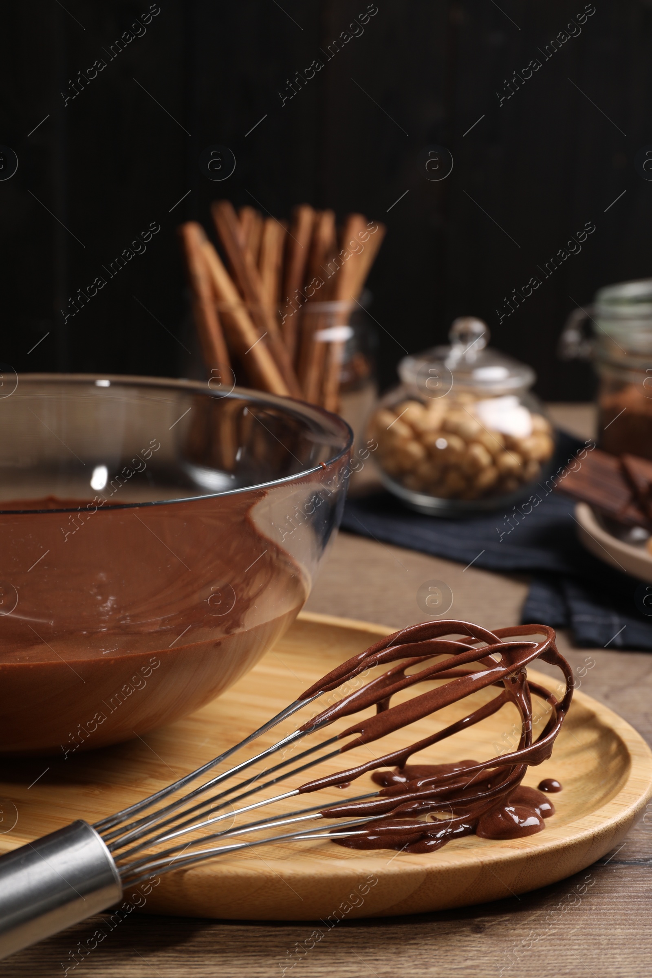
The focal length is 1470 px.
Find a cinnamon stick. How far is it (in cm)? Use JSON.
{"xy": [252, 291], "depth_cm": 80.2}
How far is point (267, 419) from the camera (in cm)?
58.8
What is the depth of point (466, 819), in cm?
49.7
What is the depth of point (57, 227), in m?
1.048
